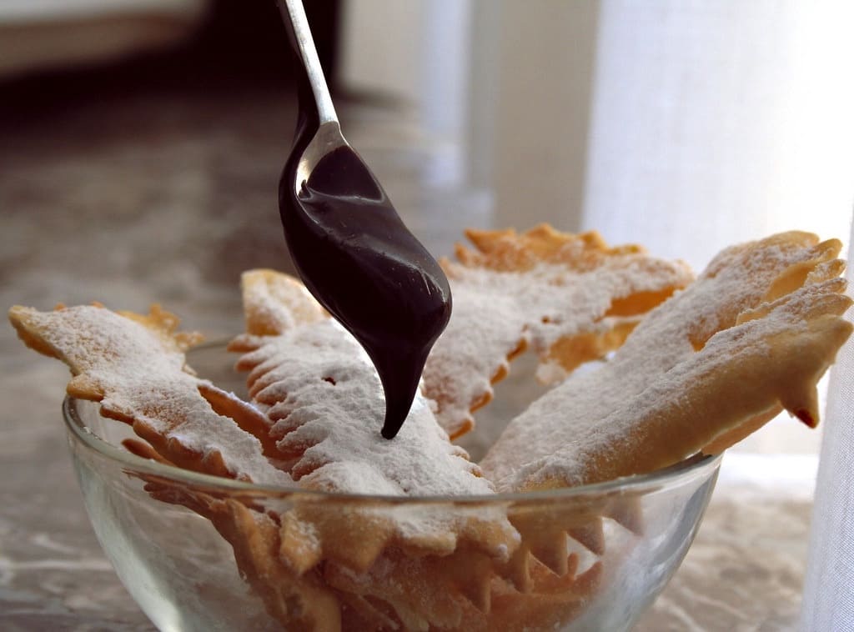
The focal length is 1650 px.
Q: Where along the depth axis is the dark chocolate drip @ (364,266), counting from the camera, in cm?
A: 41.0 centimetres.
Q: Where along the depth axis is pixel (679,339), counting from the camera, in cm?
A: 43.6 centimetres.
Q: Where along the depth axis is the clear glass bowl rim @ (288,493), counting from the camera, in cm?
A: 36.0 centimetres.
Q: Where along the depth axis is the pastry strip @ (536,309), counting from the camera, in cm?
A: 50.7 centimetres.
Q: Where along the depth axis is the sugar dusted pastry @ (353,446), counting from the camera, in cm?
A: 39.7 centimetres.
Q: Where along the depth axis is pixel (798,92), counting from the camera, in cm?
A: 57.9 centimetres.
